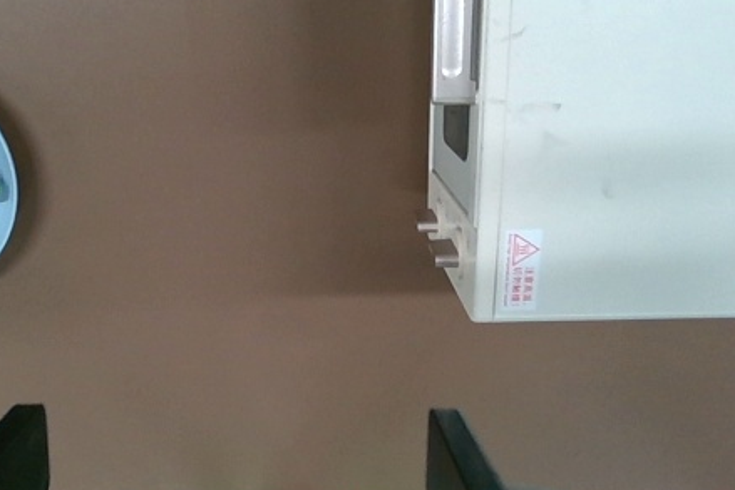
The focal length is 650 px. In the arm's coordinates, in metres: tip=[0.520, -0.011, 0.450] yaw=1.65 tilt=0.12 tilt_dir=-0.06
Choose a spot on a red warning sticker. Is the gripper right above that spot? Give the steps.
Red warning sticker: at (523, 246)
Spot straight below the gripper: (289, 125)
Gap right in the picture ≈ 0.150 m
Gap up in the picture ≈ -0.049 m
Picture right, in the arm's axes = (cos(yaw), sin(yaw)) = (cos(1.65), sin(1.65)) = (-0.079, 0.997)
Picture up, in the arm's axes = (-sin(yaw), cos(yaw)) = (-0.997, -0.079)
Move = gap right × picture right + gap up × picture up = 0.150 × (-0.079, 0.997) + (-0.049) × (-0.997, -0.079) = (0.037, 0.153) m
New position = tip + move = (0.520, -0.011) + (0.037, 0.153) = (0.557, 0.142) m
Length of the move = √(0.037² + 0.153²) = 0.157 m
Lined up (within 0.02 m)? 0.157 ≥ 0.02, so no
